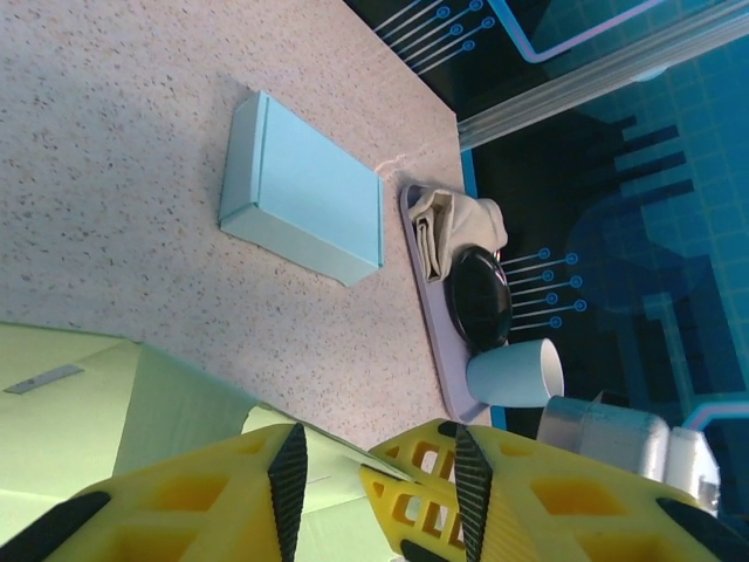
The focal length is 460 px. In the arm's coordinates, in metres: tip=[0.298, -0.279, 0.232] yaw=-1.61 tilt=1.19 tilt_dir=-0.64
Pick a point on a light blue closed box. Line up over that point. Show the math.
Light blue closed box: at (306, 189)
Spot straight below the gripper: (11, 457)
Error right in the image ≈ 0.135 m
Error up in the image ≈ 0.206 m
Image right, in the arm's axes = (cos(yaw), sin(yaw)) = (cos(-1.61), sin(-1.61)) = (-0.039, -0.999)
Image up, in the arm's axes = (-sin(yaw), cos(yaw)) = (0.999, -0.039)
Move = error right × image right + error up × image up = 0.135 × (-0.039, -0.999) + 0.206 × (0.999, -0.039) = (0.201, -0.143) m
Target = tip + move = (0.298, -0.279) + (0.201, -0.143) = (0.499, -0.422) m
Length of the move = √(0.201² + (-0.143)²) = 0.247 m
Lined up already (within 0.02 m)? 0.247 ≥ 0.02, so no
